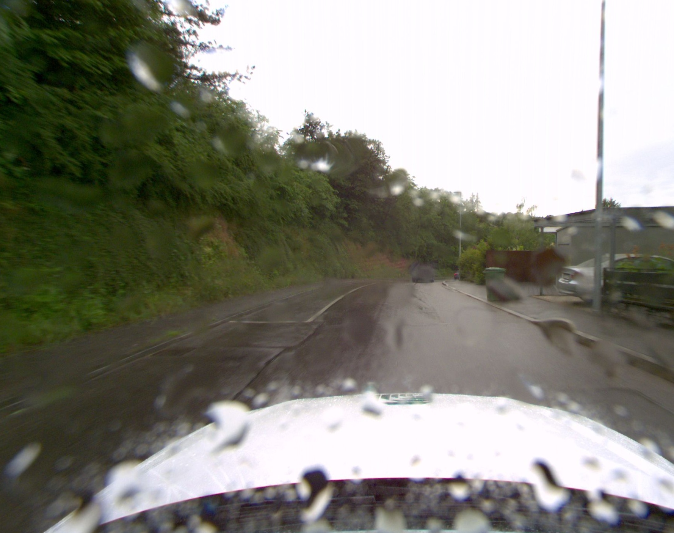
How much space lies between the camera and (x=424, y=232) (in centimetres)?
6911

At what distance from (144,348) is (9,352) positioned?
165 centimetres

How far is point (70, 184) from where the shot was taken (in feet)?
28.7

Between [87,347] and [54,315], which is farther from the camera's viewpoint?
[54,315]

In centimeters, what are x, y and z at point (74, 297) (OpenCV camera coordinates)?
(-463, 54, 748)

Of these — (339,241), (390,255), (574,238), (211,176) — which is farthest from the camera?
(390,255)

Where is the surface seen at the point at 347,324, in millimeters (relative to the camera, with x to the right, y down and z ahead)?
(286, 1254, 8166)

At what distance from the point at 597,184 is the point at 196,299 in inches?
425

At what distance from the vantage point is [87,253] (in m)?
7.98

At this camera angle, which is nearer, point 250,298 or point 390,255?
point 250,298

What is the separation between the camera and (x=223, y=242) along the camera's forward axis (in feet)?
48.2

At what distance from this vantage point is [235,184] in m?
15.6

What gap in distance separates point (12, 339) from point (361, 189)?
115 feet

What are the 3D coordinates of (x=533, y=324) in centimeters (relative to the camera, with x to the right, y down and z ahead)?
(422, 123, 734)

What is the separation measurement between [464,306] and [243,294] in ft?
25.9

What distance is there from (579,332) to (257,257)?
13.7 m

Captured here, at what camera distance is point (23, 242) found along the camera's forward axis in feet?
23.6

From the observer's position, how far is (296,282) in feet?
70.4

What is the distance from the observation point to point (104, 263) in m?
8.20

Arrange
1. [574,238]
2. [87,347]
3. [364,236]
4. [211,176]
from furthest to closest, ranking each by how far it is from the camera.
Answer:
1. [364,236]
2. [211,176]
3. [574,238]
4. [87,347]

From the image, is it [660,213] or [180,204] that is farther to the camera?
[180,204]

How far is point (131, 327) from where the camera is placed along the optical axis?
7843mm

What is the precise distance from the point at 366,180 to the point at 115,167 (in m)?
31.9
